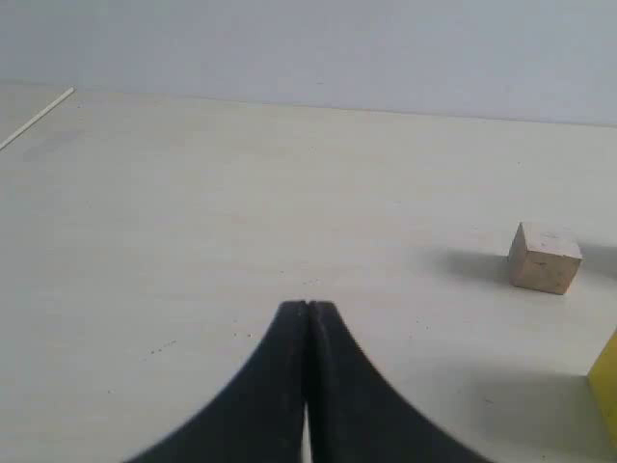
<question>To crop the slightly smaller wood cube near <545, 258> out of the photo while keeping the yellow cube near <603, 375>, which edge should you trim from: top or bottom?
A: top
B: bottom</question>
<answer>A</answer>
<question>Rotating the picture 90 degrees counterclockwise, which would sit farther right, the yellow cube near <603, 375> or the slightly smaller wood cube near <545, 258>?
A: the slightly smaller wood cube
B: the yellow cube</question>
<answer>B</answer>
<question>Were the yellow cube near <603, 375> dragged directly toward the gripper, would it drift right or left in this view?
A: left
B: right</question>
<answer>A</answer>
